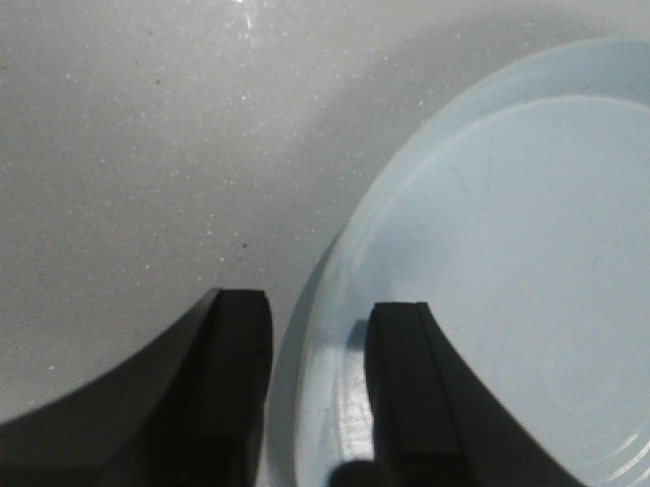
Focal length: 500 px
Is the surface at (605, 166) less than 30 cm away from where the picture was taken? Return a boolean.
true

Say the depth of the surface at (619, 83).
14.6 cm

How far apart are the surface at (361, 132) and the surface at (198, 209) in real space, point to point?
4.6 cm

